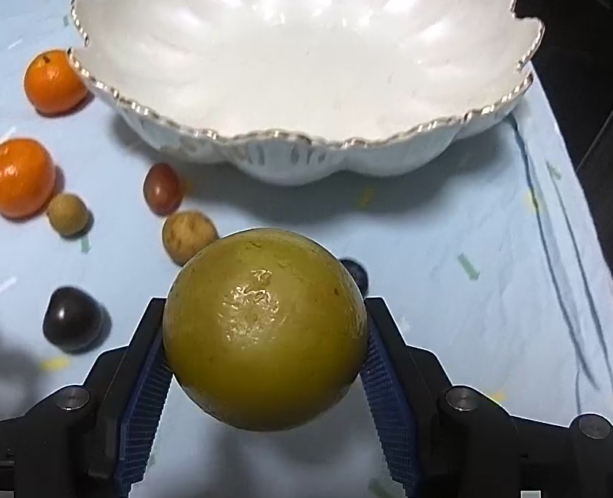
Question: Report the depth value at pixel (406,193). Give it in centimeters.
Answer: 24.4 cm

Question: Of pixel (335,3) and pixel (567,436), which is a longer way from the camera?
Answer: pixel (335,3)

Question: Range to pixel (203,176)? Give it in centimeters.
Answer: 24.8 cm

